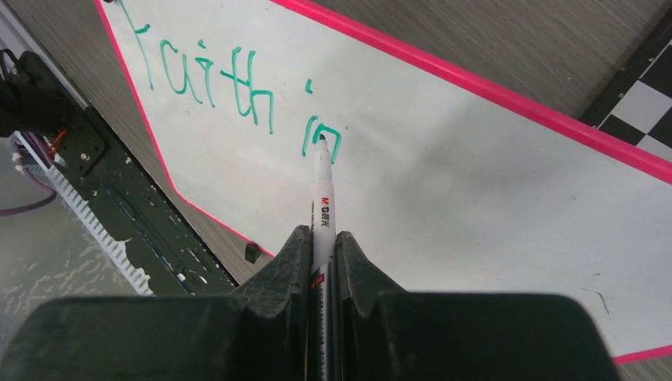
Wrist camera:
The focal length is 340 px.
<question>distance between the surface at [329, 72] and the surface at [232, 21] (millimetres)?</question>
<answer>61 millimetres.</answer>
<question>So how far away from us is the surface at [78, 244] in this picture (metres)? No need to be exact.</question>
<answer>0.50 metres.</answer>
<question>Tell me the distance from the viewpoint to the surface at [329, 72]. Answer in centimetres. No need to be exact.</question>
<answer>18 centimetres.</answer>
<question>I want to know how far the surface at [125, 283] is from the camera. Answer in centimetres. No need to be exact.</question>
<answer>49 centimetres.</answer>
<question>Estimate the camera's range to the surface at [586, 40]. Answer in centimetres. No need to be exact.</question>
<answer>34 centimetres.</answer>
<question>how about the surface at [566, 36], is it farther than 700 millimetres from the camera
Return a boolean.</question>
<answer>False</answer>
